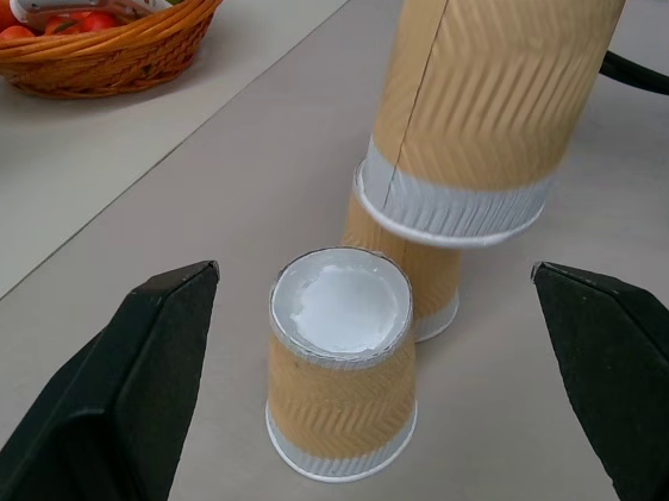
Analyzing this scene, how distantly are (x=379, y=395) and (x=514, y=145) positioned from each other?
0.093 m

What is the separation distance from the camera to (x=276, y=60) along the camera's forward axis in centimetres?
47.1

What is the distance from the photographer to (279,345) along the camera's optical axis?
158mm

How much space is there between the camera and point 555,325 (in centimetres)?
9.1

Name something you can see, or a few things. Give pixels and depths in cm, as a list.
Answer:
- upturned paper cup (339,376): 15.2 cm
- beige worktop (169,199): 32.0 cm

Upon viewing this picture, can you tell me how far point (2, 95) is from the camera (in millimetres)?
420

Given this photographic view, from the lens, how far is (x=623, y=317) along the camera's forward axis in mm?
73

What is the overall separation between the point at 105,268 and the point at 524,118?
24.3 cm

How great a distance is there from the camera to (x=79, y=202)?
1.044 ft

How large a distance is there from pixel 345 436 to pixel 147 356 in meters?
0.123

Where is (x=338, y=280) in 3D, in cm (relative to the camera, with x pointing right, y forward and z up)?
(0.1, 16.6, -1.0)

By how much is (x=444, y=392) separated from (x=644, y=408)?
15.7 centimetres

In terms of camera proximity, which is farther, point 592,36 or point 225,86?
point 225,86

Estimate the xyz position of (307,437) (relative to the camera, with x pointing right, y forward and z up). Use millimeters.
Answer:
(-10, 177, -71)

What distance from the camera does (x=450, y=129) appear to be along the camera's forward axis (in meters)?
0.138

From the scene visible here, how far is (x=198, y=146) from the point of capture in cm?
36.2

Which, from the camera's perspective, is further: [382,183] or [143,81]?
[143,81]

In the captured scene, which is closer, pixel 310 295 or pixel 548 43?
pixel 548 43
